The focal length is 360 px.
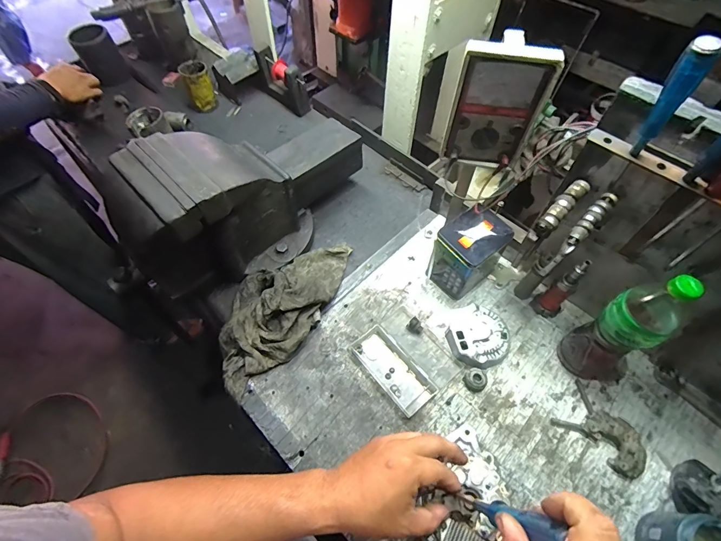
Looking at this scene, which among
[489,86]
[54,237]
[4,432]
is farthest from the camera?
[4,432]

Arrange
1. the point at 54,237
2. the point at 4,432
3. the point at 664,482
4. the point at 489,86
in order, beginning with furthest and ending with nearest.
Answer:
the point at 4,432 > the point at 54,237 > the point at 664,482 > the point at 489,86

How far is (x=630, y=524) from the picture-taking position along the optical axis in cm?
54.3

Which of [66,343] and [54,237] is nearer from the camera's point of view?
[54,237]

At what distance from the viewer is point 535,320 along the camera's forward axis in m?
0.718

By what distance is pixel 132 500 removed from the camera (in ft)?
1.183

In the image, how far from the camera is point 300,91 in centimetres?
103.1

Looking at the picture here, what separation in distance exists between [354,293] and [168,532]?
482 millimetres

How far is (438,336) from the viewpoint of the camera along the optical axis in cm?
69.7

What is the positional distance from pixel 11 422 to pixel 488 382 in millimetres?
1758

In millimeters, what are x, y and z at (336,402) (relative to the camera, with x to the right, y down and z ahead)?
(-41, 229, 632)

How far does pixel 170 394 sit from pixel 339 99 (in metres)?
1.393

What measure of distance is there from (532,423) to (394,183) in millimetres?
630

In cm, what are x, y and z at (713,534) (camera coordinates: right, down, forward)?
(48.8, 36.5, 50.3)

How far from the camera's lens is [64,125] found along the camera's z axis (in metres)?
1.014

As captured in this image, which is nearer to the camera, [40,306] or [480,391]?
[480,391]

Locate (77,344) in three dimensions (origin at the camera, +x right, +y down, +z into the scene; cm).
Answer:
(-113.0, 29.7, 145.1)

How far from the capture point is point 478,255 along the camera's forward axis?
24.99 inches

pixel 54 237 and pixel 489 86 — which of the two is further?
pixel 54 237

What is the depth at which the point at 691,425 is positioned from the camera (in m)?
0.614

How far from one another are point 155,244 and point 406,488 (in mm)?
492

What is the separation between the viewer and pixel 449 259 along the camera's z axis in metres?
0.758

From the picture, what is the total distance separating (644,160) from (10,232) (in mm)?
1253
